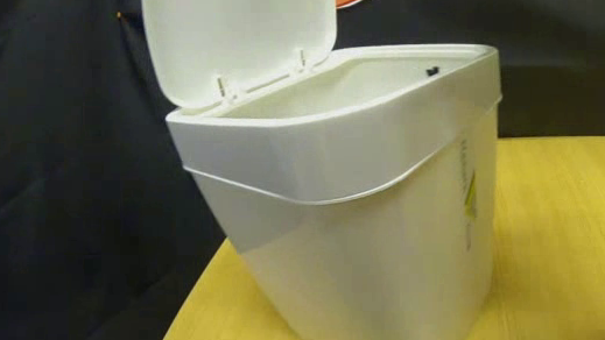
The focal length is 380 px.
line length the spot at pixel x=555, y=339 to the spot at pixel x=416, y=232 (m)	0.226
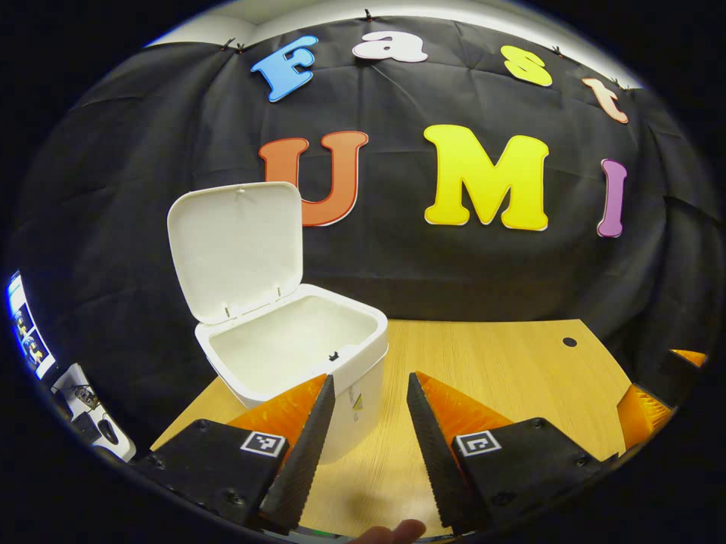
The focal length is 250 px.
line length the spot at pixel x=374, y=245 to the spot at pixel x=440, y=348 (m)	0.354
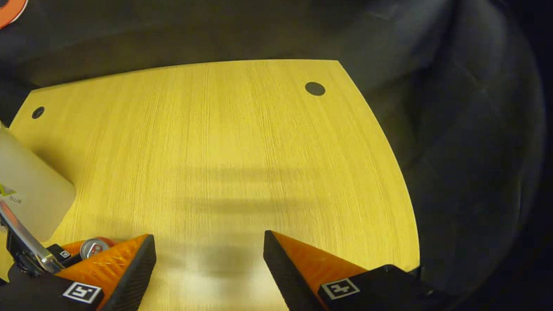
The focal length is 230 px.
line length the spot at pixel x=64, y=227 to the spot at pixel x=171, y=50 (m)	0.553
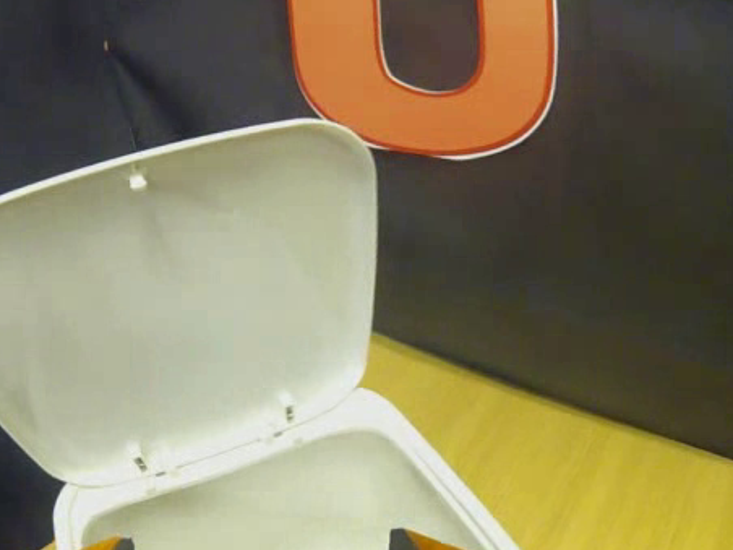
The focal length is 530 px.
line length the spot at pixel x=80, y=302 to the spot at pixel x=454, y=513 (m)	0.211
